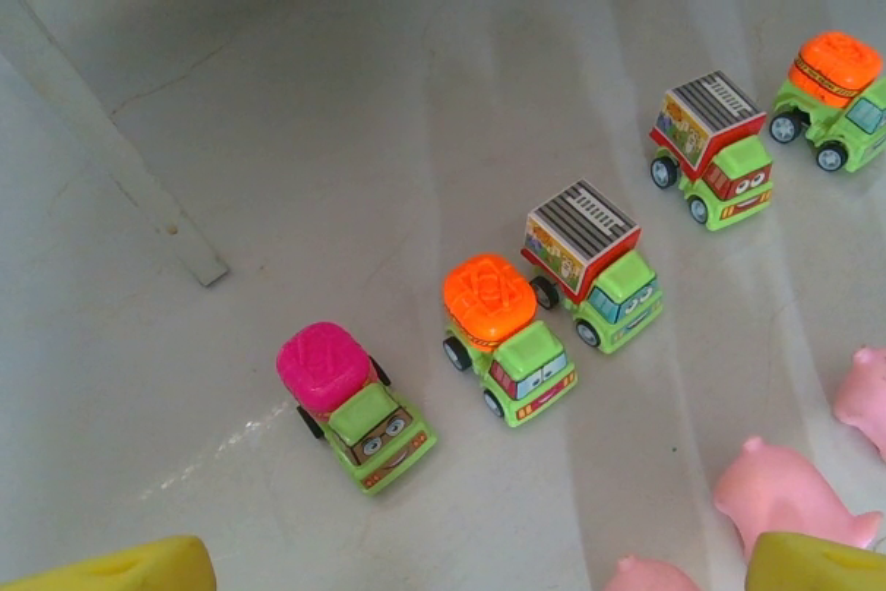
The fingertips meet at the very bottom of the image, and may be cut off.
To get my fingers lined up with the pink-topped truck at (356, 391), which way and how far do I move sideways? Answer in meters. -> 0.036 meters left.
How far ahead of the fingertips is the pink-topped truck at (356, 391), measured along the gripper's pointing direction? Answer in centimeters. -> 8.2 centimeters.
